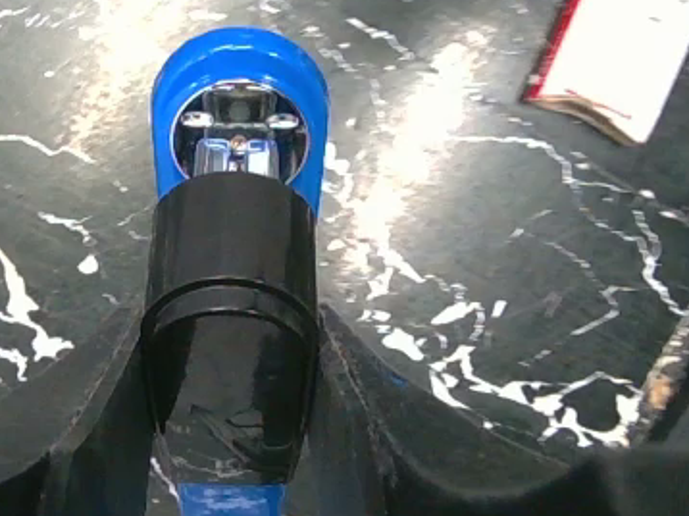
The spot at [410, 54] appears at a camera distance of 25 cm.
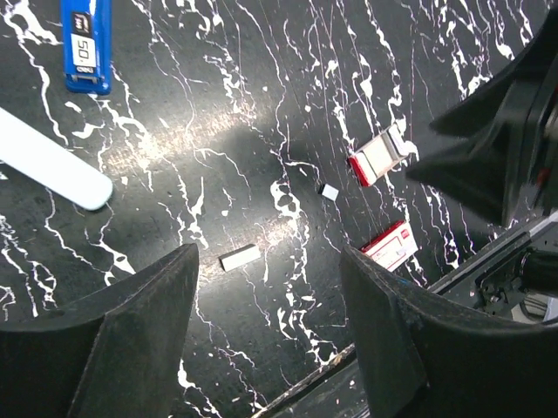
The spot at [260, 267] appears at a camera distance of 33 cm.
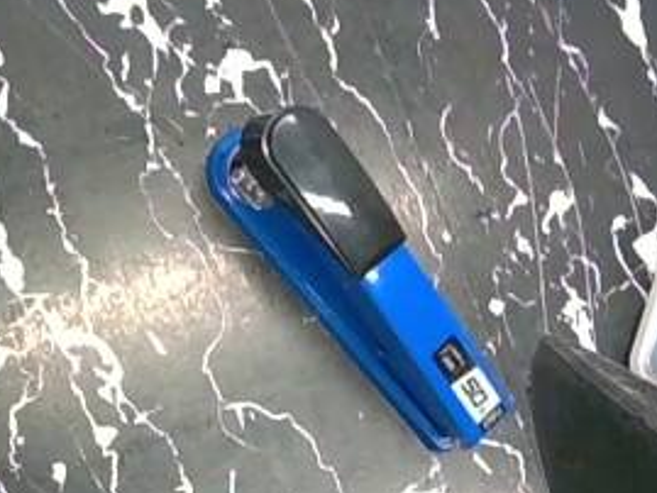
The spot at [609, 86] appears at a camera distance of 44 cm.
